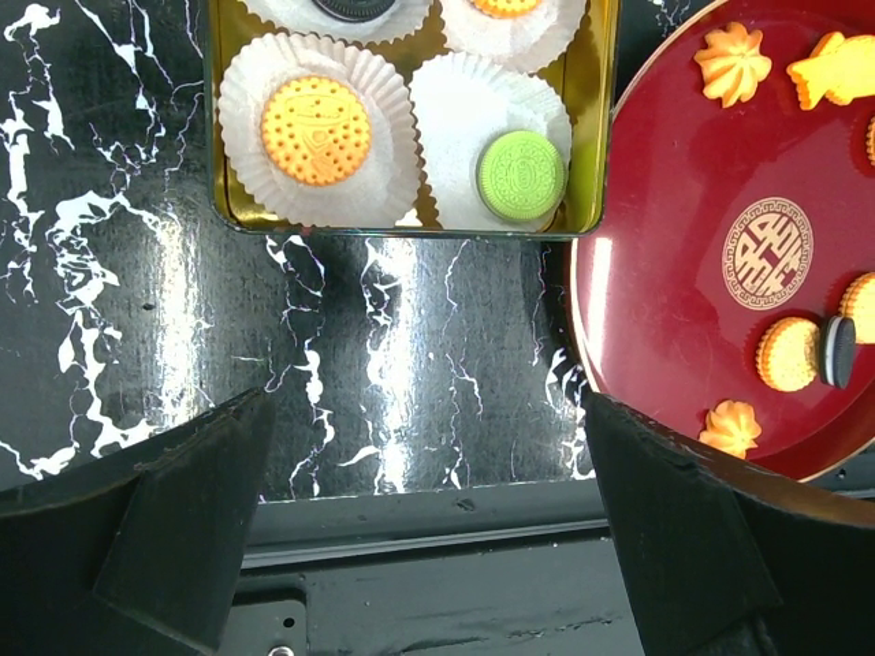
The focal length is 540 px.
Query: Should someone push the fish cookie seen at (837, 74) rightward, as the camera sees it, to bring it within the gripper's reach?
Result: no
Query: Because of the red plate seen at (763, 178), which side of the frame is the safe lane, right or left?
Result: left
Query: Turned upside down by a half turn, would the image show the fish cookie in its left half?
Result: yes
